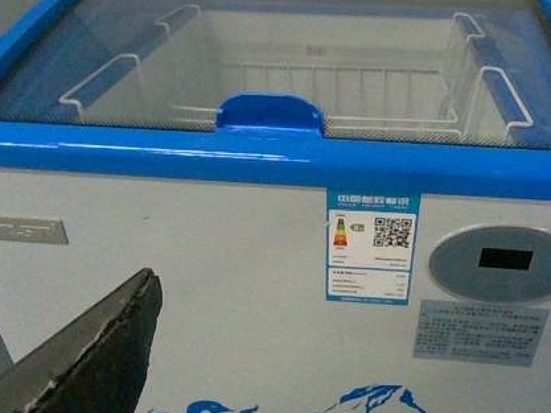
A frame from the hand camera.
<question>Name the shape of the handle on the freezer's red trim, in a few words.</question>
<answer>The trim is blue, not red.</answer>
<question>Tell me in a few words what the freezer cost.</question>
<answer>Can't tell from the photo.</answer>
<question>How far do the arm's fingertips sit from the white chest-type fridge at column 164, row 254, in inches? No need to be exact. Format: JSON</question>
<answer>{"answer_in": 13}</answer>
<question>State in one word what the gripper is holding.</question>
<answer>Nothing</answer>
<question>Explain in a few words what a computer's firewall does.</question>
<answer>Blocks unwanted network traffic.</answer>
